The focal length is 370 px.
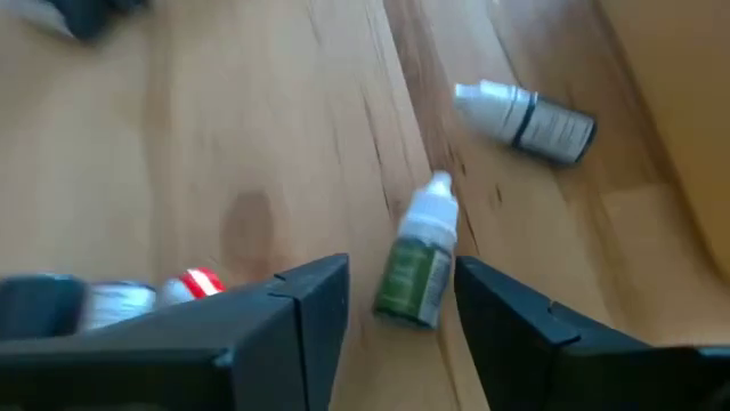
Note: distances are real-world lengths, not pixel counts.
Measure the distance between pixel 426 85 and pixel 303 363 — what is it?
11.6 cm

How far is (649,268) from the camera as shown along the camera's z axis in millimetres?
123

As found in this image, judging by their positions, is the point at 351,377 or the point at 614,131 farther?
the point at 614,131

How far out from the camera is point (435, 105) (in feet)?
0.47

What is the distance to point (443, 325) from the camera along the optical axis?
0.11m

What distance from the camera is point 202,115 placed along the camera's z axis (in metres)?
0.14

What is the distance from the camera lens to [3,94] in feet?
0.44

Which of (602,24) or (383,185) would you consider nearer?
(383,185)

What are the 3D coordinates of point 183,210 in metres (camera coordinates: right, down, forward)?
(-0.063, 0.001, 0.123)

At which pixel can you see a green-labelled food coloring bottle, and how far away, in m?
(419, 268), 0.101 m

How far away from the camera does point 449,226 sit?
0.351 feet

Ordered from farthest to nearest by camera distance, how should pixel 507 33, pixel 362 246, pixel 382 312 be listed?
pixel 507 33 → pixel 362 246 → pixel 382 312

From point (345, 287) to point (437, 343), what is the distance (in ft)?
0.12

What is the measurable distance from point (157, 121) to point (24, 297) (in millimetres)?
68

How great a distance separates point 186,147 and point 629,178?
0.524 feet

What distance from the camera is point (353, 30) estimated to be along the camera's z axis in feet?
0.50

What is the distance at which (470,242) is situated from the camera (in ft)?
0.41

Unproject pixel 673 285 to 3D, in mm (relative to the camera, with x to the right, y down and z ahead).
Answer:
(99, 26, 121)
